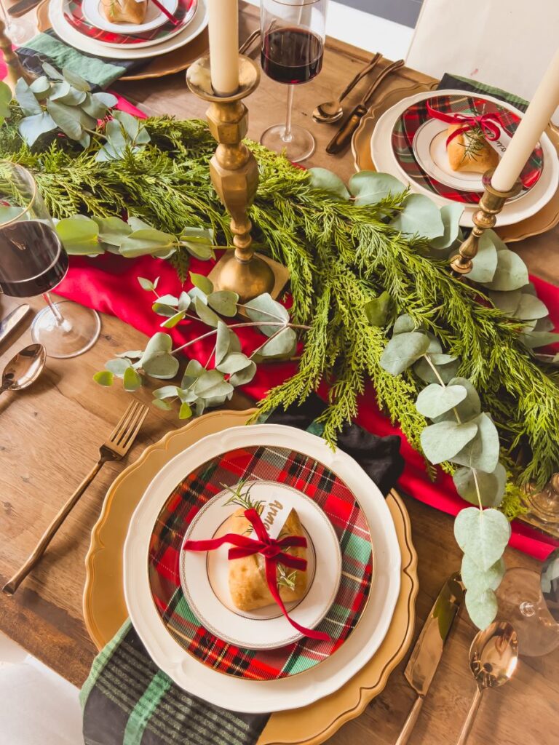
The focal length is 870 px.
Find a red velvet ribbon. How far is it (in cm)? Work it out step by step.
Position in the image: (269, 557)
Endpoints: (227, 533), (330, 639)
Span in pixels = sqrt((330 - 227)^2 + (639 - 533)^2) = 148 px
Real span: about 13.5 cm
Depth = focal length * real span / span in pixels = 870 * 13.5 / 148 = 79.4 cm
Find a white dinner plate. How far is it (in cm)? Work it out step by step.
Position in the image: (296, 683)
Endpoints: (247, 710), (282, 426)
Span in pixels = sqrt((282 - 247)^2 + (710 - 426)^2) = 286 px
Real span: about 26.5 cm
Depth = focal length * real span / span in pixels = 870 * 26.5 / 286 = 80.6 cm
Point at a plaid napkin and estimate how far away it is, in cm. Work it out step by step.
Position in the image: (73, 60)
Endpoints: (18, 49), (140, 66)
Span in pixels = sqrt((140 - 18)^2 + (66 - 49)^2) = 123 px
Real span: about 16.7 cm
Depth = focal length * real span / span in pixels = 870 * 16.7 / 123 = 118.1 cm
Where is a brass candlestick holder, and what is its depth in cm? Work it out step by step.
Position in the image: (236, 182)
Endpoints: (207, 55), (251, 297)
Span in pixels = sqrt((251 - 207)^2 + (297 - 55)^2) = 246 px
Real span: about 23.1 cm
Depth = focal length * real span / span in pixels = 870 * 23.1 / 246 = 81.7 cm
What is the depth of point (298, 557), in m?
0.794
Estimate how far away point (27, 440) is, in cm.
91.4
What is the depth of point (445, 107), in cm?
113.6
